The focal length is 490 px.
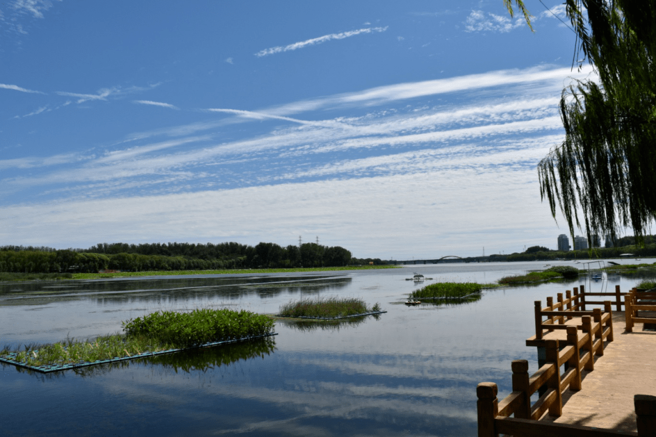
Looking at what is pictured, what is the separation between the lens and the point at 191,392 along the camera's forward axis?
46.1 ft

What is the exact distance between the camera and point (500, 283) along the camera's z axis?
205ft

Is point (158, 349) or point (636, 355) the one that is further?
point (158, 349)

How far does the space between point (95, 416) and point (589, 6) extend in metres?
12.8

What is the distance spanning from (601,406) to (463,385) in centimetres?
677

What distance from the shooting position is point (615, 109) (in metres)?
9.32

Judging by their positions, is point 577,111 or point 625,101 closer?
point 625,101

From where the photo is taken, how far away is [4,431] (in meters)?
10.9

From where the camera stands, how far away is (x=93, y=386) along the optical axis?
48.4 feet

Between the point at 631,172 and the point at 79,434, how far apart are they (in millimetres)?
12416

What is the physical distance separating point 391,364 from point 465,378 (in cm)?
294

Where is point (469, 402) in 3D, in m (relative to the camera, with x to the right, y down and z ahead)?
(3.57, 4.63, 12.46)

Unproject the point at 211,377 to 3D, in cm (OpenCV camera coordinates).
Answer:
(-372, 509, 1580)

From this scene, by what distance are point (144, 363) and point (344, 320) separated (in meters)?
13.8

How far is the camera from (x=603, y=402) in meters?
7.77

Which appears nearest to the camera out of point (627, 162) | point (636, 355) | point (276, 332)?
point (627, 162)

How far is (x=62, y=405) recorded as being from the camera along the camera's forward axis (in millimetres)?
12859

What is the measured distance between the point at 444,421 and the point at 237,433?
15.0 feet

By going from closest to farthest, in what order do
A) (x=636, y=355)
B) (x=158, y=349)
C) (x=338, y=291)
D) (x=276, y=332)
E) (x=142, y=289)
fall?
(x=636, y=355) < (x=158, y=349) < (x=276, y=332) < (x=338, y=291) < (x=142, y=289)

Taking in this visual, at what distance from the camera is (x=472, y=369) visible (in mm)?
15945

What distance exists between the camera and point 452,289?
4481cm

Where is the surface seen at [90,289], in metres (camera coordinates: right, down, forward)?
(-35.28, 10.50, 73.38)

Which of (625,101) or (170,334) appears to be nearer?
(625,101)
